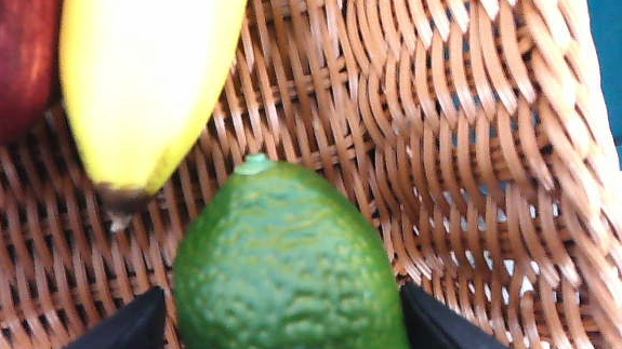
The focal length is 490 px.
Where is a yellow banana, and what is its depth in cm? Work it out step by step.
Position in the image: (145, 40)
Edge pixels: (60, 46), (229, 69)
Size in the image = sqrt((229 - 60)^2 + (69 - 46)^2) = 171 px
Real size ≈ 3.8 cm
Distance = focal length * real size / size in the image = 490 * 3.8 / 171 = 10.9 cm
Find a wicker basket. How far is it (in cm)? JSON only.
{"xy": [470, 82], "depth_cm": 12.0}
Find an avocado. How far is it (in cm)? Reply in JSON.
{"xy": [293, 320], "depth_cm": 10.2}
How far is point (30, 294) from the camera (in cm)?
15.2
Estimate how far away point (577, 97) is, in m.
0.10
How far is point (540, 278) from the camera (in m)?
0.12
